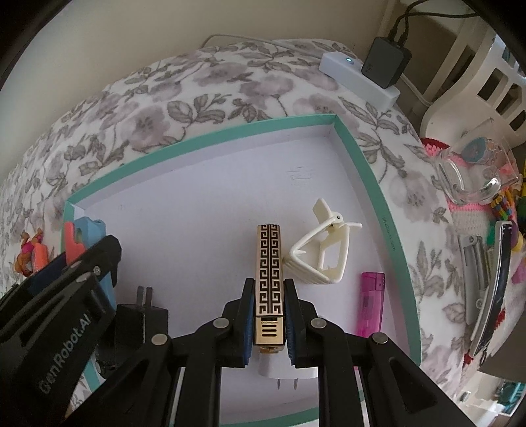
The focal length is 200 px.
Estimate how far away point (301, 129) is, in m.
0.168
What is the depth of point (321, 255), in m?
0.151
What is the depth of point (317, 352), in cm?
6.4
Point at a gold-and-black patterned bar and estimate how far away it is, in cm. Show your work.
Position in the image: (269, 279)
Opposite edges: (255, 288), (283, 288)
Size in the image = 283 - 255 = 28 px
True size: about 1.5 cm
Depth = focal length * true size / size in the image = 200 * 1.5 / 28 = 10.7 cm
